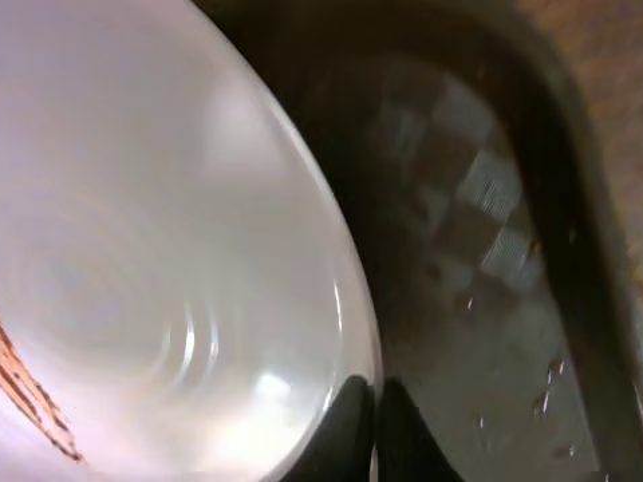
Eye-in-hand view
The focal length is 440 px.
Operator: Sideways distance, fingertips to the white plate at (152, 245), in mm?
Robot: Close to 61 millimeters left.
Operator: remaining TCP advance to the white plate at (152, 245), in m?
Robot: The white plate at (152, 245): 0.035 meters.
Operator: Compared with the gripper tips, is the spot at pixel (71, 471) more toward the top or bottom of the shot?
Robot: The spot at pixel (71, 471) is nearer the bottom of the shot than the gripper tips.
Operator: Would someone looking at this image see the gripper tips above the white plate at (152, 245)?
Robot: No.
